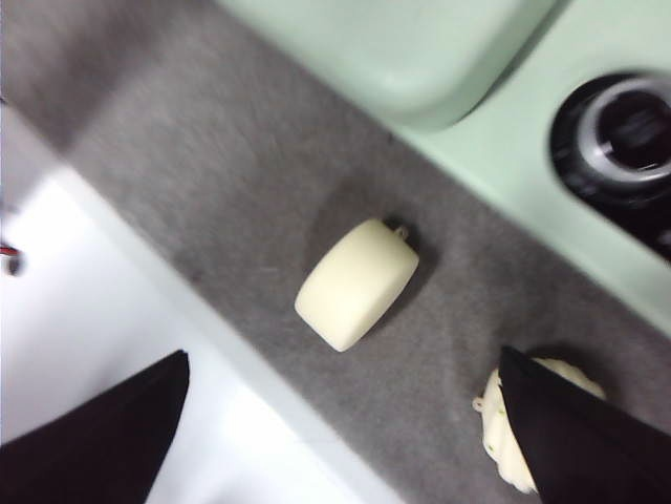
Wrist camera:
between the surface at (x=302, y=202) and the pleated bun located at (x=502, y=436) which is further from camera
the surface at (x=302, y=202)

the surface at (x=417, y=348) further from lens than the smooth bun located at (x=356, y=282)
(Y/N)
Y

distance camera the surface at (x=187, y=204)
11.6 in

What's the depth of the surface at (x=246, y=201) in this frame?
11.0 in

Distance of the surface at (x=351, y=437) from camera < 20 in? (Y/N)
Y

Where along the depth axis is the surface at (x=125, y=36), counting from the camera?
12.4 in

is the surface at (x=395, y=421) further away than 4 in from cam
(Y/N)
Y

